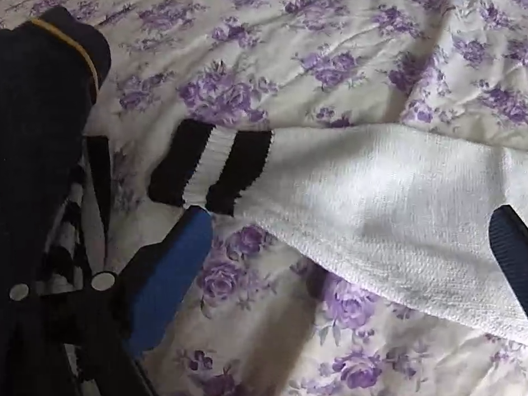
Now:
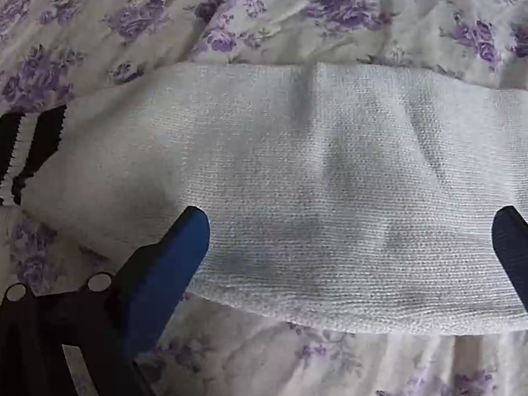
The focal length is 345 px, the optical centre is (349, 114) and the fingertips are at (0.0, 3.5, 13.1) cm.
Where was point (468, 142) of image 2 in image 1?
out of view
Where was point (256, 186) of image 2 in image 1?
[466, 234]
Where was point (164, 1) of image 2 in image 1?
[355, 58]
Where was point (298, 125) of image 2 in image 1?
[494, 192]
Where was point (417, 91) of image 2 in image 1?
out of view
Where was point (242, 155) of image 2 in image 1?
[454, 209]
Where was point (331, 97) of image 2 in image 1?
[515, 175]
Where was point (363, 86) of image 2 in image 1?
out of view
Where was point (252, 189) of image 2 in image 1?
[463, 236]
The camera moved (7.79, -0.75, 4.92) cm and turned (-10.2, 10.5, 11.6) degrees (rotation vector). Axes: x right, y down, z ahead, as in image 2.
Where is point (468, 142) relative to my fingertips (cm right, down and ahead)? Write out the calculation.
Match in image 1: out of view, so can't triangulate
Depth by eye ≈ 17.4 cm
Right of the camera ≈ 6.3 cm
Down from the camera ≈ 1.5 cm
Offset = (right, down, depth) − fingertips = (6.3, 1.5, 17.4) − (0.0, 3.5, 13.1) = (6.3, -2.0, 4.3) cm
Is that point where the fingertips would close? no
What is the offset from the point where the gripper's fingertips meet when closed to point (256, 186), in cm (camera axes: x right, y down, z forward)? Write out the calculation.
Match in image 1: (466, 234)
Lens distortion: too large to triangulate
Depth by eye ≈ 13.7 cm
Right of the camera ≈ -3.9 cm
Down from the camera ≈ 3.0 cm
Offset = (right, down, depth) − fingertips = (-3.9, 3.0, 13.7) − (0.0, 3.5, 13.1) = (-3.9, -0.5, 0.6) cm
Is that point where the fingertips would close? maybe
